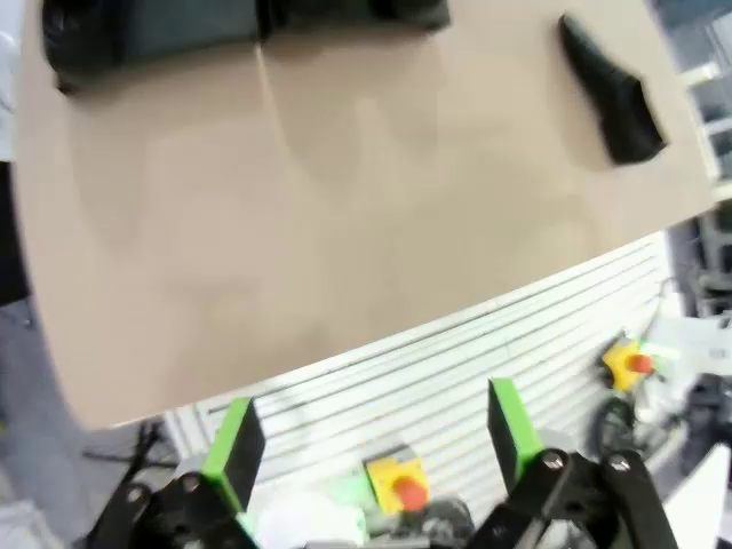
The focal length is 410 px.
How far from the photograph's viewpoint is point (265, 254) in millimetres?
413

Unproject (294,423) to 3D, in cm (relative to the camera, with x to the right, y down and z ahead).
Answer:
(-10.7, 19.8, 55.4)

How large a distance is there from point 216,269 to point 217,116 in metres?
0.163

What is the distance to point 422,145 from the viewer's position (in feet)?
1.536

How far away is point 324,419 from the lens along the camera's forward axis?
0.567 meters

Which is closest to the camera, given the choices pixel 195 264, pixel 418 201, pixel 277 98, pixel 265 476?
pixel 195 264

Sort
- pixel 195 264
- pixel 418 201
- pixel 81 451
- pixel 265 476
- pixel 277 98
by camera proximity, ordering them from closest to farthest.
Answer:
pixel 195 264 < pixel 277 98 < pixel 418 201 < pixel 265 476 < pixel 81 451

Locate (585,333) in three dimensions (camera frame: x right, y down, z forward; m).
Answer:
(0.408, 0.097, 0.718)

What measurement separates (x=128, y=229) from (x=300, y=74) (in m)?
0.250

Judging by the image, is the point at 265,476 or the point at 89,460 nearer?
the point at 265,476

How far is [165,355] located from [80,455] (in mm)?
1121

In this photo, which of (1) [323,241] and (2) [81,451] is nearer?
(1) [323,241]

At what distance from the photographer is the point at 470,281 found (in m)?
0.484

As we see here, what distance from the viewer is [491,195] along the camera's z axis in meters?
0.496

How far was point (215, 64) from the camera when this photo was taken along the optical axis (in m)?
0.395

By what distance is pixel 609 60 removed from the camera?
506 mm

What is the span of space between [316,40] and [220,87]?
127 mm

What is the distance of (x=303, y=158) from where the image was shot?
42.5 centimetres

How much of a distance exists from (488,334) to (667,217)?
0.409m

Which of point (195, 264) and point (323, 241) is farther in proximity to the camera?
point (323, 241)

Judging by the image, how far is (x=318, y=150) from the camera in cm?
43.1

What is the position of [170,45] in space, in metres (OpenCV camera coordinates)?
(-0.191, -0.227, 0.320)

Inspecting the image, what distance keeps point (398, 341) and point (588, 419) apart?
45.3cm
